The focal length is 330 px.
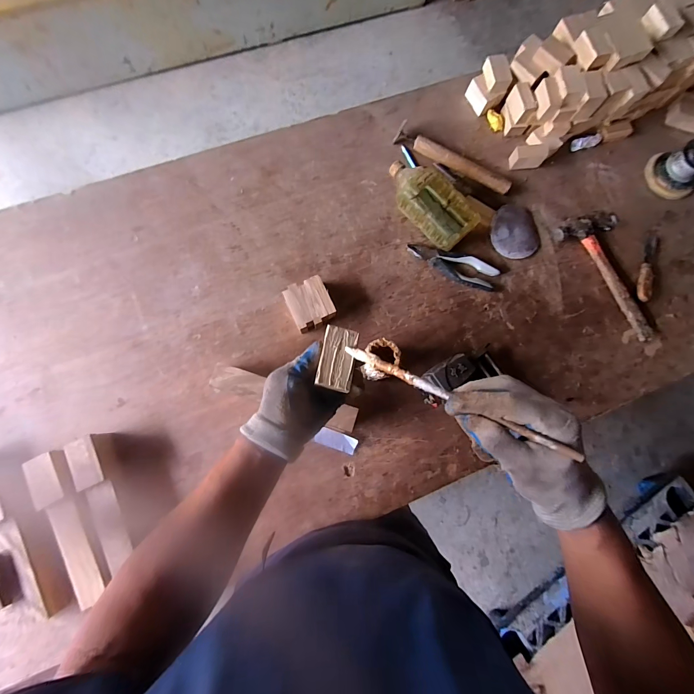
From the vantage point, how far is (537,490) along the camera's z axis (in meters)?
0.294

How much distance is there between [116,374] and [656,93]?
51.19 inches

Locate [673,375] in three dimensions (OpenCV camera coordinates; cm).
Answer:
(66.5, 5.7, 66.9)

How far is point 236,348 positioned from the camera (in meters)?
0.650

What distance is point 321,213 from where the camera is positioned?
0.699m

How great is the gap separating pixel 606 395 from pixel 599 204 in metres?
0.427

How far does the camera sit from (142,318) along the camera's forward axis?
0.645 m

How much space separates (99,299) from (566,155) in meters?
1.052

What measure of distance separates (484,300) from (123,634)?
28.30 inches

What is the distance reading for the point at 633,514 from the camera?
4.076 feet

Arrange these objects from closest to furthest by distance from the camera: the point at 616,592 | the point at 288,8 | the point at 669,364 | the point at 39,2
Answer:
the point at 616,592
the point at 669,364
the point at 39,2
the point at 288,8

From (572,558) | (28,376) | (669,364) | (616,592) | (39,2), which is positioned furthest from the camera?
(39,2)

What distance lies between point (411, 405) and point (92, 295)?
661 mm

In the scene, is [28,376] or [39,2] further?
[39,2]

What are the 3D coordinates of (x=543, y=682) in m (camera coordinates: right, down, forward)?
(0.644, 1.098, 1.079)

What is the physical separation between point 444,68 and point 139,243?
173.5 cm

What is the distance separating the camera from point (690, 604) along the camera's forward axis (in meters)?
1.127

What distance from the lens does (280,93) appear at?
1.522 metres

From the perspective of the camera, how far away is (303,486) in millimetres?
612

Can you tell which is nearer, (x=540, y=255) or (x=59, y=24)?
(x=540, y=255)

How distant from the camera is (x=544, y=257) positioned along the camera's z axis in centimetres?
71.6

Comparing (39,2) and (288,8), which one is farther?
(288,8)

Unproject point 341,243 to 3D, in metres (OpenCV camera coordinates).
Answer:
(-0.011, -0.218, 0.692)
